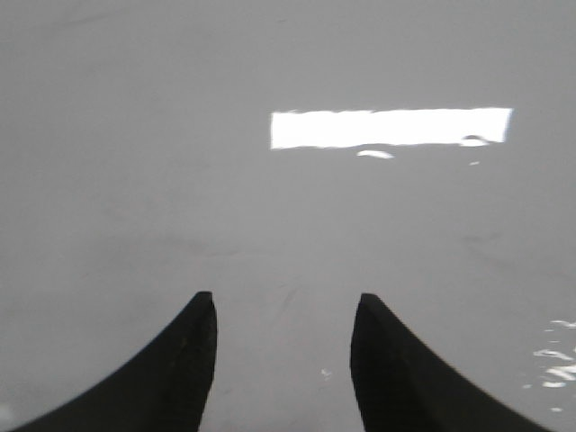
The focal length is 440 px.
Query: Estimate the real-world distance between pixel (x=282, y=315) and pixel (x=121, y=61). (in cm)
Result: 15.9 centimetres
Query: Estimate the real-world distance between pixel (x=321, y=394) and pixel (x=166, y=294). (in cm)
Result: 9.0 centimetres
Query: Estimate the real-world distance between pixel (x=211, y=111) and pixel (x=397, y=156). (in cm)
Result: 10.0 centimetres
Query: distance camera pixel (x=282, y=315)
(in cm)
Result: 21.9 centimetres
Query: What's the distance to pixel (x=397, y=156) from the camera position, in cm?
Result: 22.8 centimetres
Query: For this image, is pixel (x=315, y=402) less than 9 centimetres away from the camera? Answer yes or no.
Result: No
